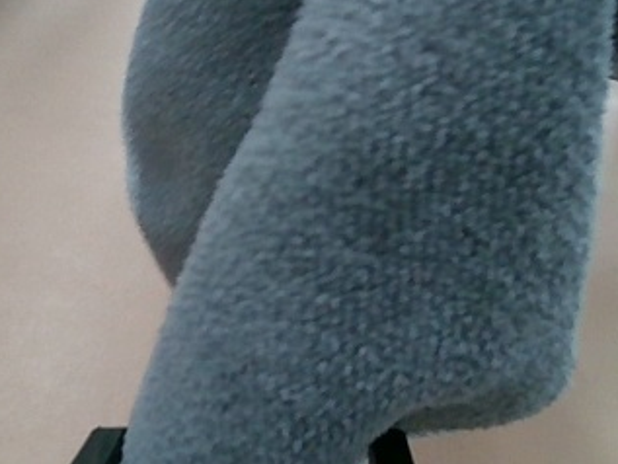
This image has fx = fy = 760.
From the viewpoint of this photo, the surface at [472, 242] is 10.6 cm away.
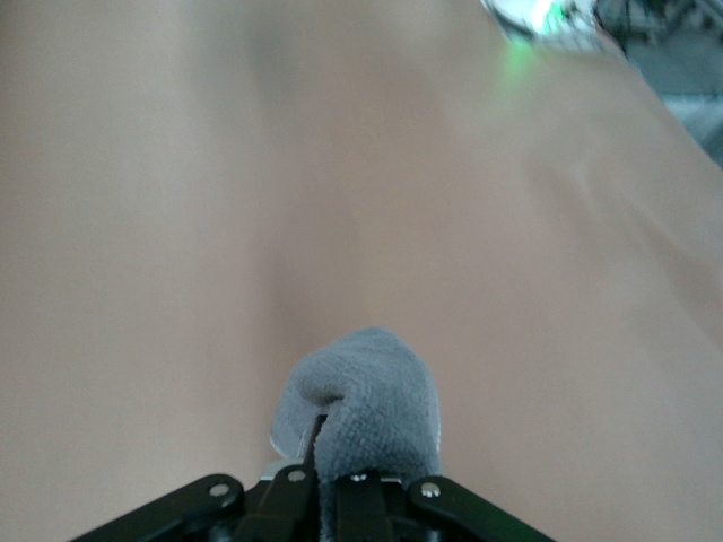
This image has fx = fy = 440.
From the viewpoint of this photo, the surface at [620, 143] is 73.1 cm away.
